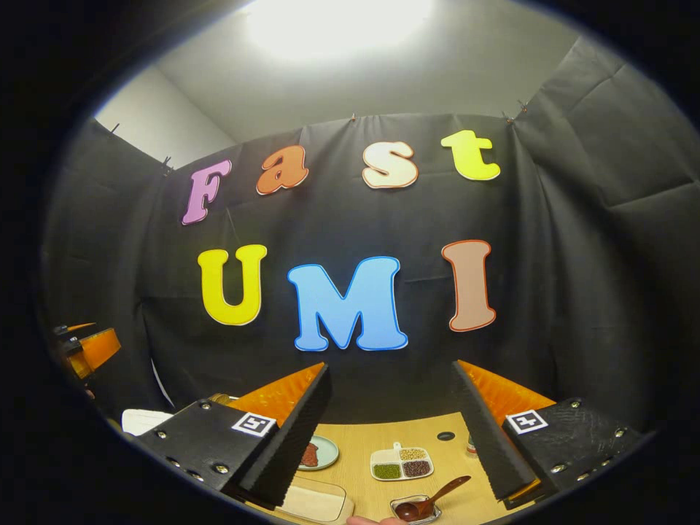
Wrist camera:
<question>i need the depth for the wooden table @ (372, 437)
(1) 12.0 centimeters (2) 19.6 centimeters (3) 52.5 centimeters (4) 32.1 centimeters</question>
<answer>(3)</answer>
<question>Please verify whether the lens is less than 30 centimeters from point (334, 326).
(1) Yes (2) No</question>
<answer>(2)</answer>
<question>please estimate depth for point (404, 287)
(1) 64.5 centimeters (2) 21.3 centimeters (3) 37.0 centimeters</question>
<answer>(1)</answer>
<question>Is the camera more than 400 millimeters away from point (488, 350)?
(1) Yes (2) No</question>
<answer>(1)</answer>
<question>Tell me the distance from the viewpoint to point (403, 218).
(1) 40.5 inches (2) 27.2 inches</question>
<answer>(2)</answer>
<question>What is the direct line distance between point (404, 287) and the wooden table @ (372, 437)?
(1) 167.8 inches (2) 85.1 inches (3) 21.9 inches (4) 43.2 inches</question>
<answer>(3)</answer>
